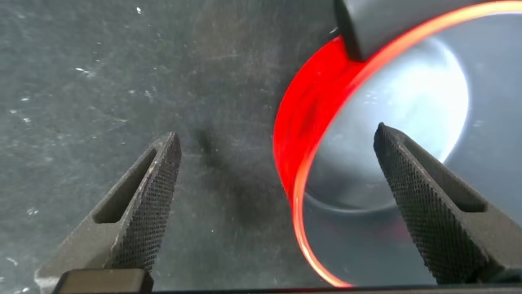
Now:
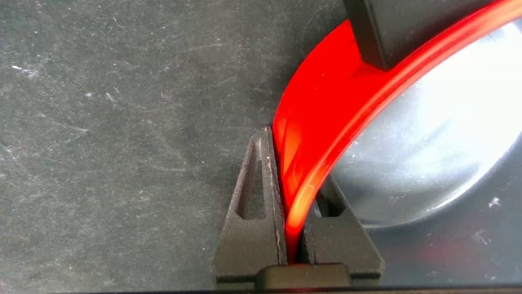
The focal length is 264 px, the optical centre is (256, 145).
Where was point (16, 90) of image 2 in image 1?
[76, 87]
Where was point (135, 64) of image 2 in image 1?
[171, 68]
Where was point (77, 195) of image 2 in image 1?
[109, 178]
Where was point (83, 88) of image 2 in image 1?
[128, 86]
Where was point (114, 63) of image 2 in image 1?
[155, 67]
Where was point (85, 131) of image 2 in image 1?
[124, 121]
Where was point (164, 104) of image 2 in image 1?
[189, 100]
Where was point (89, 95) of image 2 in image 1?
[132, 92]
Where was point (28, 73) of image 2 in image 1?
[88, 74]
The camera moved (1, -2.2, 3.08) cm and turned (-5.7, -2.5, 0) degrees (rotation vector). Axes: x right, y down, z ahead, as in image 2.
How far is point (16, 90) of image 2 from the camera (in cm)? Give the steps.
In image 1: (76, 87)
Lens distortion: small
With the camera's turn undone = (76, 87) rotated by (5.7, 2.5, 0) degrees = (88, 61)
Parallax in x = 88 - 16 = 72 px
Pixels from centre = 88 - 256 = -168 px
Depth = (focal length * move right - pixels from centre * move ahead) / parallax = (264 * 1 - (-168) * 3.08) / 72 = (264 - (-517.44)) / 72 = 781.44 / 72 = 10.9 cm
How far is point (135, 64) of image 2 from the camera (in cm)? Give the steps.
In image 1: (171, 68)
Lens distortion: small
With the camera's turn undone = (171, 68) rotated by (5.7, 2.5, 0) degrees = (181, 40)
Parallax in x = 181 - 135 = 46 px
Pixels from centre = 181 - 256 = -75 px
Depth = (focal length * move right - pixels from centre * move ahead) / parallax = (264 * 1 - (-75) * 3.08) / 46 = (264 - (-231)) / 46 = 495 / 46 = 10.8 cm
